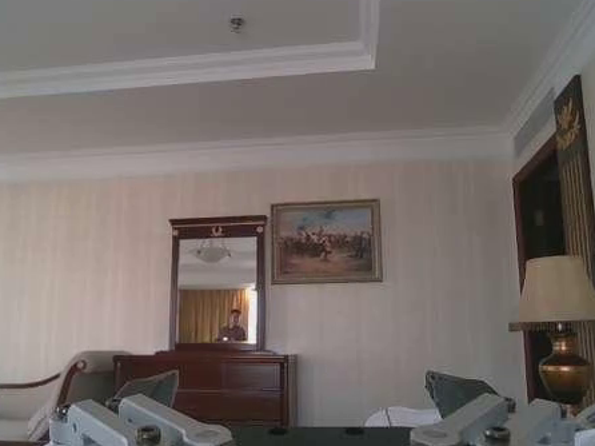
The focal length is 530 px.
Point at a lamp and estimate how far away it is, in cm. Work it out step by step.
Pixel: (560, 301)
Edge pixels: (527, 262), (590, 373)
Span in pixels = √((590 − 527)² + (373 − 262)²) = 128 px
Actual span ≈ 53.2 cm
Distance from the camera = focal length × actual span ÷ span in pixels = 530 × 53.2 ÷ 128 = 220.3 cm
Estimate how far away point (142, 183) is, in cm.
406.0
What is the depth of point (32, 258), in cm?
408.8
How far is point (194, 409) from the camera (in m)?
3.25
